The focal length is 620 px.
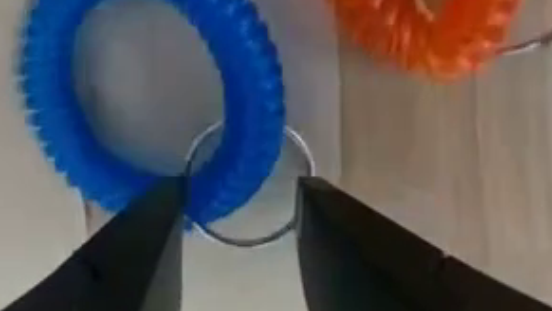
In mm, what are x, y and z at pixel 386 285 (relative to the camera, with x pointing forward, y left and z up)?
(73, -12, -14)

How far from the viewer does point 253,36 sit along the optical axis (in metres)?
0.103

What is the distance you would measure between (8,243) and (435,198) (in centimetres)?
9.1

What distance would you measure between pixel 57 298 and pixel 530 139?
82mm

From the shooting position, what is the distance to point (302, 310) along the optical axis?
0.424 feet

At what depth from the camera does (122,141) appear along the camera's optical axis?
11.9cm

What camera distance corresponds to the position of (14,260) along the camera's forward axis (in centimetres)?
13.6

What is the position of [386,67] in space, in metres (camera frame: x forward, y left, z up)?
(0.108, -0.018, 0.015)

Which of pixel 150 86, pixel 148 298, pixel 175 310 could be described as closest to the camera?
pixel 148 298

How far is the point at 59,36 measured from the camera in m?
0.109

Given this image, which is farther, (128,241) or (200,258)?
(200,258)

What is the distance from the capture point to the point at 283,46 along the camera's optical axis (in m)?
0.109

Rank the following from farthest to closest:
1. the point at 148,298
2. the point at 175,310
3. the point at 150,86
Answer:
the point at 150,86, the point at 175,310, the point at 148,298

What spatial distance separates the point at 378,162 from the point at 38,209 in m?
0.072

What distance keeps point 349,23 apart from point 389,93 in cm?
1.5

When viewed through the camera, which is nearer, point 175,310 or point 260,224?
point 175,310

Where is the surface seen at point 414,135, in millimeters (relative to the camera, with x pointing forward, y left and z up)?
(112, -24, 4)

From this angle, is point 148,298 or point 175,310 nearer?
point 148,298

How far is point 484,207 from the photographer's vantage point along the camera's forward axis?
116mm

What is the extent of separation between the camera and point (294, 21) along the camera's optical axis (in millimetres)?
107

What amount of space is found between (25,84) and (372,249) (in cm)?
7.3

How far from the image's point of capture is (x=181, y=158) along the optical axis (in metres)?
0.119

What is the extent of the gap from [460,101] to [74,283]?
7.2 cm
